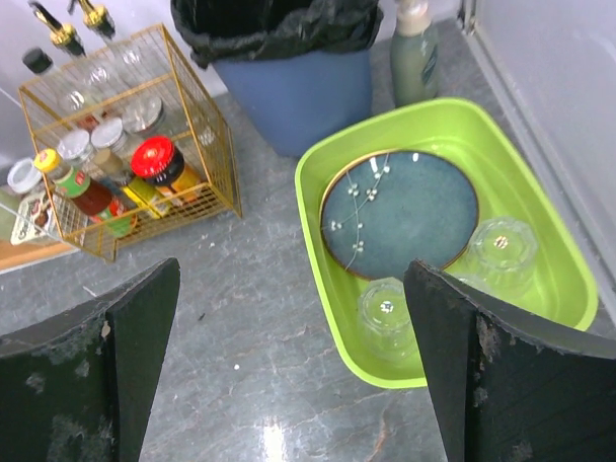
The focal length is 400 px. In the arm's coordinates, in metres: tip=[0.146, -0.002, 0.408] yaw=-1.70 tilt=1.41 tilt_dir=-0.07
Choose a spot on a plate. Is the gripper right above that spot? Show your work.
Plate: pixel (397, 208)
Going straight down, the gripper lands at: (388, 379)
Offset right in the image ≈ 0.035 m
Offset up in the image ≈ 0.231 m
Image right, in the arm's axes = (cos(yaw), sin(yaw)) = (cos(-1.70), sin(-1.70)) = (-0.129, -0.992)
Image up, in the arm's axes = (-sin(yaw), cos(yaw)) = (0.992, -0.129)
Move = offset right × image right + offset up × image up = 0.035 × (-0.129, -0.992) + 0.231 × (0.992, -0.129) = (0.225, -0.065) m
Target = tip + move = (0.146, -0.002) + (0.225, -0.065) = (0.371, -0.067) m
Distance to move = √(0.225² + (-0.065)²) = 0.234 m
Lined up (within 0.02 m)? 0.234 ≥ 0.02, so no
